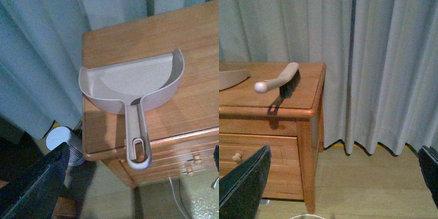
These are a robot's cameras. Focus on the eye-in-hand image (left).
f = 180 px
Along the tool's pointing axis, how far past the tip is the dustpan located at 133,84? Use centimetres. Around 31 cm to go.
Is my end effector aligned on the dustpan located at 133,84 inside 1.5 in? Nope
